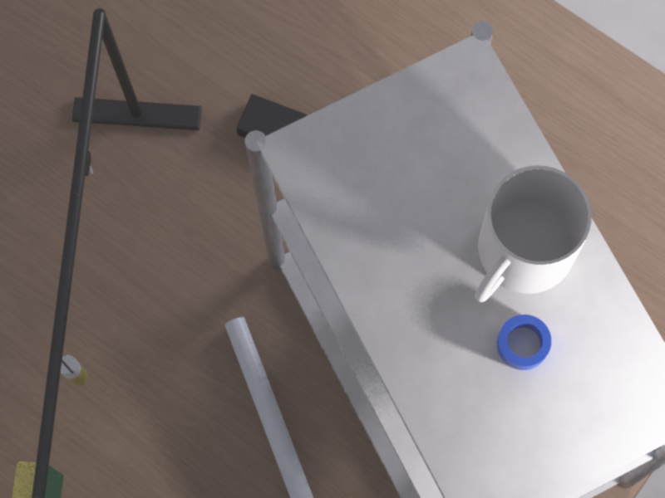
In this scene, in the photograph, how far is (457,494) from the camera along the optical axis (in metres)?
1.42

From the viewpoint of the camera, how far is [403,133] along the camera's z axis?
1.51 metres

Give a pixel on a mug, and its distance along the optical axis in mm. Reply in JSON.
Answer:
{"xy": [532, 231], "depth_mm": 1475}

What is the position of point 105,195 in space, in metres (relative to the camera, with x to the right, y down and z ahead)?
(-0.281, -0.067, 1.966)

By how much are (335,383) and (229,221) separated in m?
0.24

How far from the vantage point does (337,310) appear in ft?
5.53

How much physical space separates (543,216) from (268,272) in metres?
0.54

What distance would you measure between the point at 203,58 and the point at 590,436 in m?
0.82

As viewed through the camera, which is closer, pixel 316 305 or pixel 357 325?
pixel 357 325

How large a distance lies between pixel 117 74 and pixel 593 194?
1.971ft

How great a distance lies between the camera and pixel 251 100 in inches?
77.42

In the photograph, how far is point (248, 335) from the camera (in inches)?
74.62

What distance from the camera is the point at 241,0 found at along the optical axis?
2.03 metres

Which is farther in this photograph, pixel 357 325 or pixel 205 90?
pixel 205 90

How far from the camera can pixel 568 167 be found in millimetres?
1969

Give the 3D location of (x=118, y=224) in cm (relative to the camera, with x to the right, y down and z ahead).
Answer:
(-26.4, -3.0, 195.6)

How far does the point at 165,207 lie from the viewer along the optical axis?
1.96 meters

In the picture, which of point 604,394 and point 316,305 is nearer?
point 604,394
